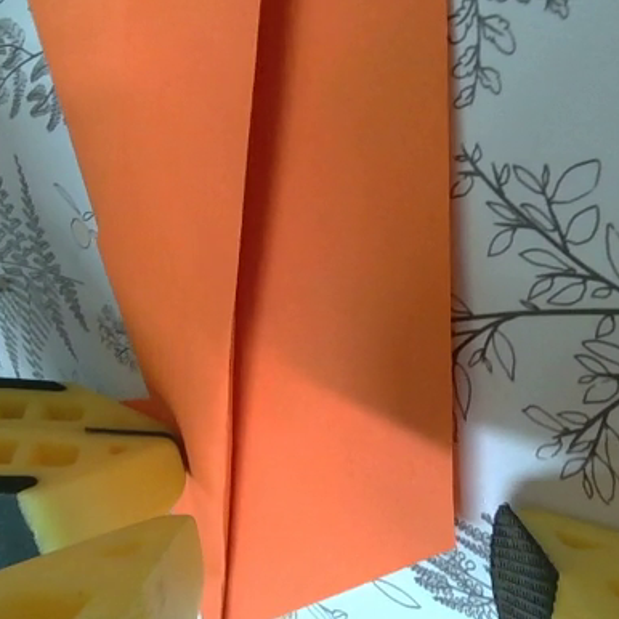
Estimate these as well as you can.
Query: how far ahead along the gripper direction is the plane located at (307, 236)
I need it in centimetres. Number only.
Result: 2.3
Query: how do i move the hand so it points straight at the plane, left/right and up/down
I need it in centimetres.
Result: 0.7 left, 3.9 up
